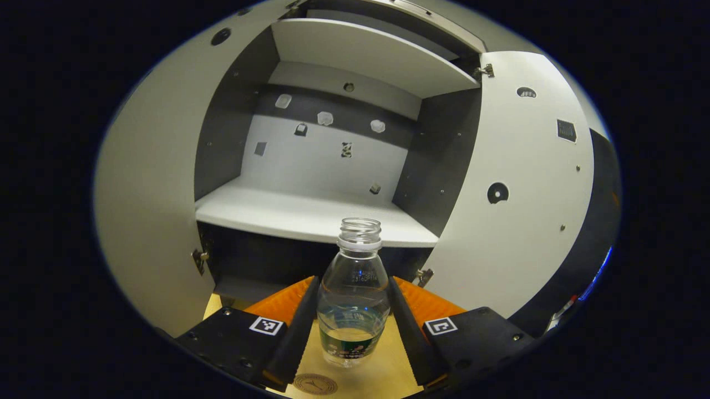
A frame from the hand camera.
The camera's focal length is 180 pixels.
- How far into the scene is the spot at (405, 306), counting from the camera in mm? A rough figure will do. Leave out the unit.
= 91
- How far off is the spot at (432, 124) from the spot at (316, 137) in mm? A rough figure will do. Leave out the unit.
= 328
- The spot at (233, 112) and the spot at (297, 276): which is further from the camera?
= spot at (297, 276)
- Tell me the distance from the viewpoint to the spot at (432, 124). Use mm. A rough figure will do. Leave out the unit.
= 417
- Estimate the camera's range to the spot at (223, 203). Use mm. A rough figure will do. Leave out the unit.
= 245
